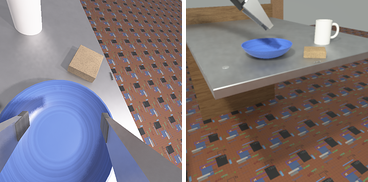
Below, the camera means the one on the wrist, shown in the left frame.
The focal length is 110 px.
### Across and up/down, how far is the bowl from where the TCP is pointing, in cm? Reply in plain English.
The planar move that aligns the end effector with the bowl is 2.0 cm to the left and 6.6 cm down.

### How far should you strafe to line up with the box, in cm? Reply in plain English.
The horizontal offset in the image from the tool tip to the box is 3.3 cm to the right.

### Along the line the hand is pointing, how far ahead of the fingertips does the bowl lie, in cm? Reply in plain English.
The approach depth from the fingertips to the bowl is about 5.7 cm.

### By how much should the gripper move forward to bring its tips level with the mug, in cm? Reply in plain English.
The gripper's remaining advance to be level with the mug is 16.0 cm.

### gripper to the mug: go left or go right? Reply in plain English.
Relative to the end effector, the mug falls on the left.

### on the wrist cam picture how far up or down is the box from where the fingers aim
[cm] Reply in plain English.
Aligning the fingers with the box, as seen in the wrist camera, takes a vertical move of 5.4 cm up.

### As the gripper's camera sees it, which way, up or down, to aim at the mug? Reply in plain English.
Pointing the TCP at the mug means moving it in the image up.

